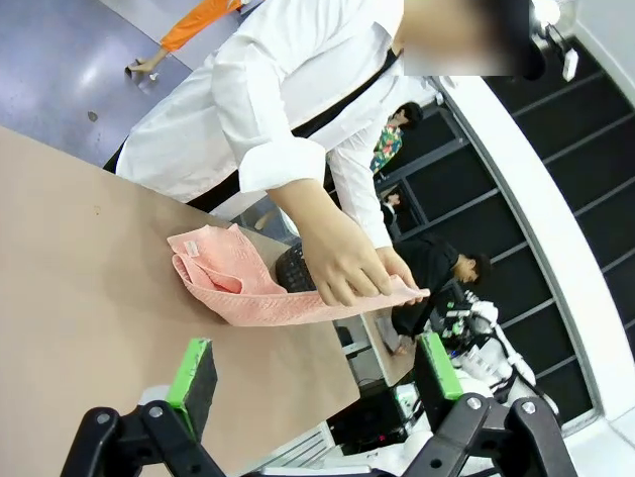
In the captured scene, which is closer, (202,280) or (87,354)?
(87,354)

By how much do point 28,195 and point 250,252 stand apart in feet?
1.950

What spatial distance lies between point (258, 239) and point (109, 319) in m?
0.637

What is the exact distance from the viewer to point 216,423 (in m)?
0.586

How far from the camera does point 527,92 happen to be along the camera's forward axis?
11.816 feet

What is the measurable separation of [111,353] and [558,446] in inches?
21.92

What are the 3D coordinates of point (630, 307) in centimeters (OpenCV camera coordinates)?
(332.8, 72.0, 282.1)

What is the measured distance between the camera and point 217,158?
0.755 metres

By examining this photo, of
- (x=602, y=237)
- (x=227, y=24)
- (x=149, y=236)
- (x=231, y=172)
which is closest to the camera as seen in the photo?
(x=149, y=236)

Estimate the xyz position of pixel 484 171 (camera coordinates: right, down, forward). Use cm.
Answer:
(183.9, -74.6, 373.0)

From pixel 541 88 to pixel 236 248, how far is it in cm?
429.1

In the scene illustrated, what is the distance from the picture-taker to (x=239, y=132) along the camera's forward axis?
1.770 feet

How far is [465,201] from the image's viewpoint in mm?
3762

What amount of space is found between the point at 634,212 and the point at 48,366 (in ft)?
15.131

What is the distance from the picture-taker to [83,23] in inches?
77.70

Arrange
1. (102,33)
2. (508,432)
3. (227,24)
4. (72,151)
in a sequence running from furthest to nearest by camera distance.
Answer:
(227,24) > (102,33) > (72,151) > (508,432)

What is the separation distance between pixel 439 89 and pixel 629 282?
3112 millimetres

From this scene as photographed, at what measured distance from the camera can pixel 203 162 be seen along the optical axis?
0.754m

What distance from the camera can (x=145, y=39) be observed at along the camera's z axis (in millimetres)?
2770

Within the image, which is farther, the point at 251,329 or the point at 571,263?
the point at 571,263

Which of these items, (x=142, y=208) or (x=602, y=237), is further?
(x=602, y=237)

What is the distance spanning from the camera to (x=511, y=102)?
3677mm

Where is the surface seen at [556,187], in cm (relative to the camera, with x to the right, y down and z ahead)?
(256.9, -55.6, 333.8)
